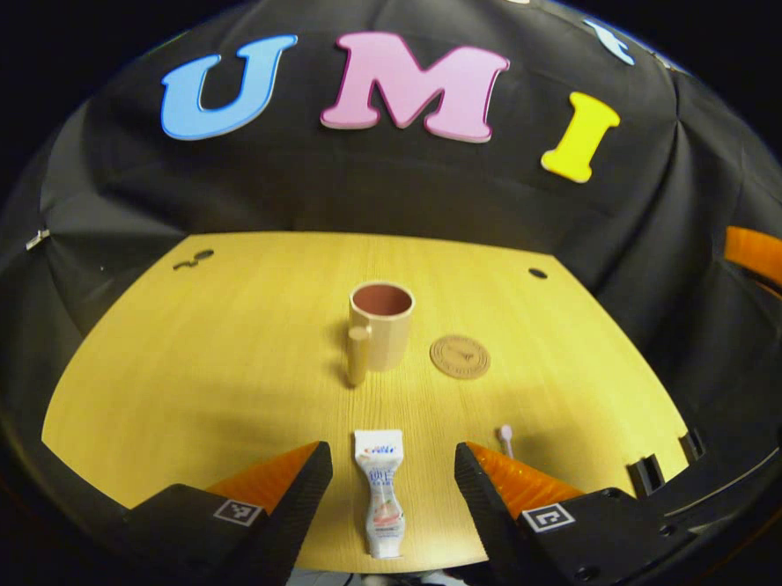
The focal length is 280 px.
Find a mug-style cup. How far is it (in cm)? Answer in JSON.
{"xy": [381, 302], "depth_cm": 36.8}
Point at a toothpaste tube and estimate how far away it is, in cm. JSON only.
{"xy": [378, 443], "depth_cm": 26.7}
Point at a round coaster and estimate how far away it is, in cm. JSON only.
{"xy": [460, 357], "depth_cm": 40.0}
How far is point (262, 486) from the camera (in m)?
0.085
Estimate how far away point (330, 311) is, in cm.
44.3
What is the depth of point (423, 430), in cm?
30.0
